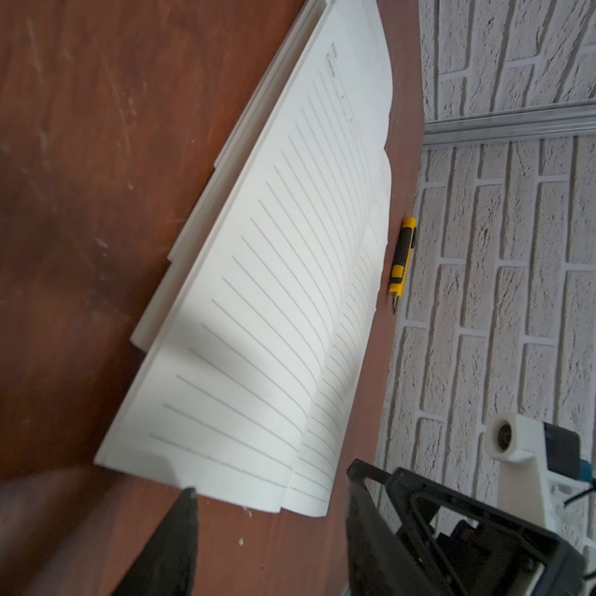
the notebook fingertip range = 6 cm
